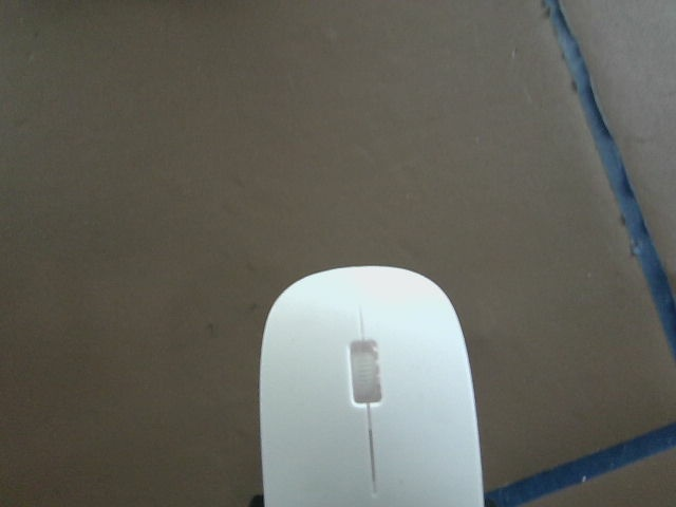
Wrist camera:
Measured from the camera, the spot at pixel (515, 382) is 22.5cm away.
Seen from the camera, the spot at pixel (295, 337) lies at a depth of 12.1cm.
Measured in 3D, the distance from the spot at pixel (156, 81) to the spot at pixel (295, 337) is 17.6cm.
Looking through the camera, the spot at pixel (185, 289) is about 22.6cm away.
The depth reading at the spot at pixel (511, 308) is 22.9cm.
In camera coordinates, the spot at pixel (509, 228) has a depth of 23.4cm.
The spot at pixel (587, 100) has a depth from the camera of 24.3cm.
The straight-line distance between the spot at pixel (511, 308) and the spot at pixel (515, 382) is 3.4cm.
